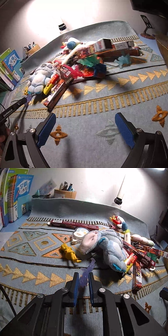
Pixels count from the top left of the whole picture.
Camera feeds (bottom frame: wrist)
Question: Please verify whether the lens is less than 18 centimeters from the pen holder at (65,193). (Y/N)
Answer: N

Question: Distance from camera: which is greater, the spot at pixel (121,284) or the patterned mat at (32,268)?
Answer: spot at pixel (121,284)

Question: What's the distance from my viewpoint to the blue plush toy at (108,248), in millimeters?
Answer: 152

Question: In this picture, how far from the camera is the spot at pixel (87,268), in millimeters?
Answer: 157

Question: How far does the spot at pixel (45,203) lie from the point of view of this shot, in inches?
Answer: 9.1

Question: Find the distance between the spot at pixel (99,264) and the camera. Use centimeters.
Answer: 17.3

